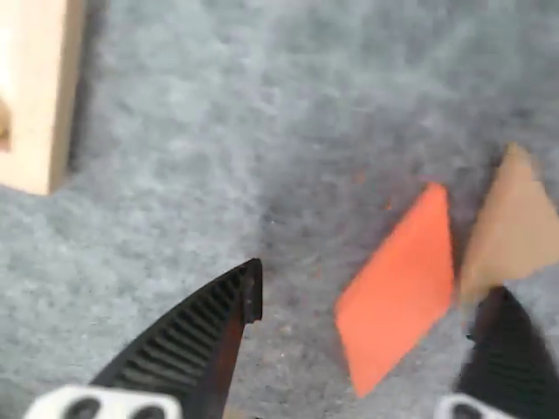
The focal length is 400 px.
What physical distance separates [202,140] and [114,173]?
27mm

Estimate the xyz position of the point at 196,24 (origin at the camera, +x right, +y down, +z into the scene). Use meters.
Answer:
(-0.018, -0.041, 0.091)

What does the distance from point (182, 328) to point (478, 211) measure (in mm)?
85

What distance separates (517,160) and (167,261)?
0.10m

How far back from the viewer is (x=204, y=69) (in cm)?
9.6

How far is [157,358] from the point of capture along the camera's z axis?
0.09 meters

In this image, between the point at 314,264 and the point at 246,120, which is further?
the point at 314,264

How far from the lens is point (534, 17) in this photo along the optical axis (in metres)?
0.09

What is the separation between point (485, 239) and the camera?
0.11 meters

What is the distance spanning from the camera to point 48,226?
120mm

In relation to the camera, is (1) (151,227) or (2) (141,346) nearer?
(2) (141,346)

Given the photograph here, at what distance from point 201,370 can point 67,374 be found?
0.10m

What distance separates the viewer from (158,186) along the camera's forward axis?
0.365 feet

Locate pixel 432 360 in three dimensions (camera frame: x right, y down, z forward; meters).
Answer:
(0.055, 0.055, 0.140)

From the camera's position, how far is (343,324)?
119mm

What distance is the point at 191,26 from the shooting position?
0.299 ft

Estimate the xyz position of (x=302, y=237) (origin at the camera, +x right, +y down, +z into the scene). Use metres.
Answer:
(0.008, 0.010, 0.118)

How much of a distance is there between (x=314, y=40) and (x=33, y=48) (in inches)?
2.47

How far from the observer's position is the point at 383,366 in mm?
127

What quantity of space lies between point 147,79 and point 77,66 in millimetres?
16
